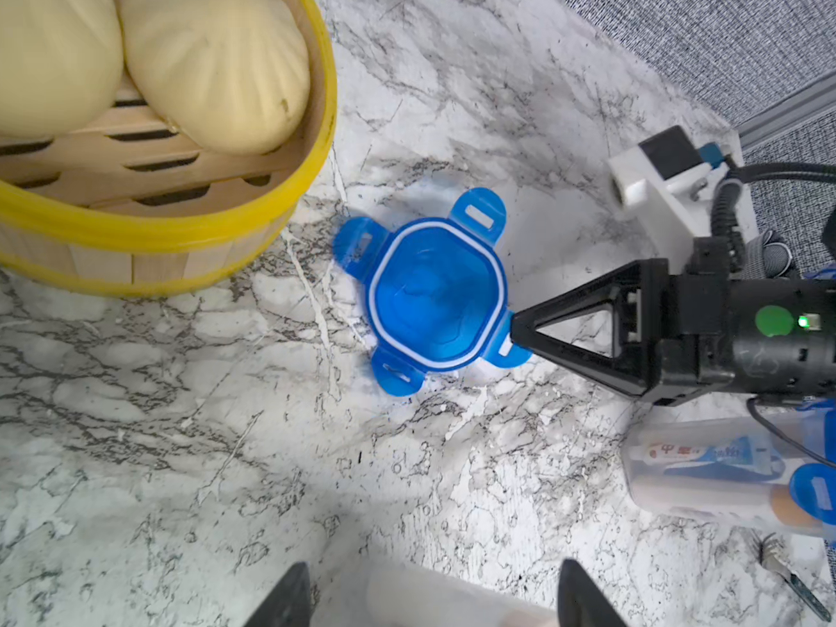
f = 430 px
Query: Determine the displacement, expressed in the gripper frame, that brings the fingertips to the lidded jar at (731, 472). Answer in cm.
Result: Shift 20.7 cm to the right, 12.1 cm down and 16.0 cm forward.
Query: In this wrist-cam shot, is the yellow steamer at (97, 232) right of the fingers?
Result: No
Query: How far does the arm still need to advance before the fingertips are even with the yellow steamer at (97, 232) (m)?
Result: 0.071 m forward.
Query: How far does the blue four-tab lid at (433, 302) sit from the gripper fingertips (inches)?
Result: Around 6.5 in, I'd say.
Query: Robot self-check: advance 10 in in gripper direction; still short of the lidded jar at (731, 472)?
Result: No
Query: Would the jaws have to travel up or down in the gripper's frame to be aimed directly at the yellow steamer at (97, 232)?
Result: Move up.
